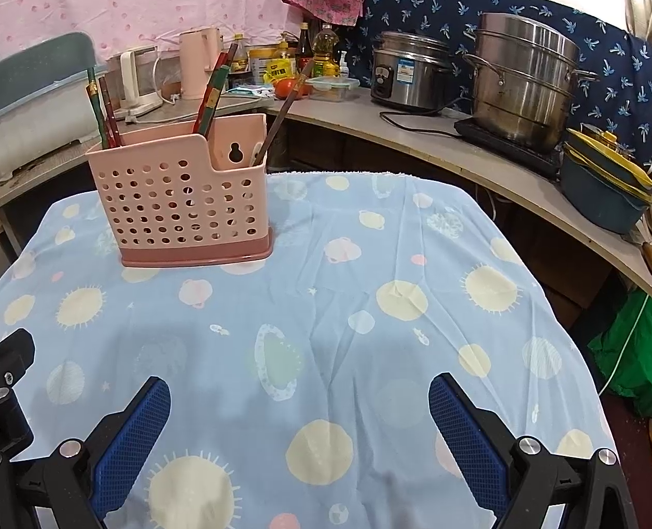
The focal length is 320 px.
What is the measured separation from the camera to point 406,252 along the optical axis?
1.209 feet

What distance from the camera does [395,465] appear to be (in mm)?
185

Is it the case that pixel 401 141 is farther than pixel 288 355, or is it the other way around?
pixel 401 141

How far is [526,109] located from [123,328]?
84.9cm

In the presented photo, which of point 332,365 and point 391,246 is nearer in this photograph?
point 332,365

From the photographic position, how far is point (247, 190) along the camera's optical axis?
0.301m

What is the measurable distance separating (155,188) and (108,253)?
0.489 ft

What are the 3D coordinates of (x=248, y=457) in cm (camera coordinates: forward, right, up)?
(18.5, -5.1, -13.1)

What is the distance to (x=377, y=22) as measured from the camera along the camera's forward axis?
1043 mm

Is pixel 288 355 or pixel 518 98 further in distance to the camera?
pixel 518 98

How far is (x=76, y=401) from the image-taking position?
19.4 centimetres

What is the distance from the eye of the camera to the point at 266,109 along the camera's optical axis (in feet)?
2.789

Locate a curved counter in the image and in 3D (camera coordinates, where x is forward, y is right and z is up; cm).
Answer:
(452,144), at (68.5, 30.0, 28.6)

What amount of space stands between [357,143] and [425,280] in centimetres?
57.4

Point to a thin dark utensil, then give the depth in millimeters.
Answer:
(280, 116), 302 millimeters

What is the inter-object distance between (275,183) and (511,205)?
1.602 feet

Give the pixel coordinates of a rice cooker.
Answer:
(407, 77)

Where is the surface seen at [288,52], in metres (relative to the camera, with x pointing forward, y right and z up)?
(0.986, -0.118, 0.779)

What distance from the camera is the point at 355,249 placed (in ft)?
1.207

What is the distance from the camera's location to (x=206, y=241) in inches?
12.81
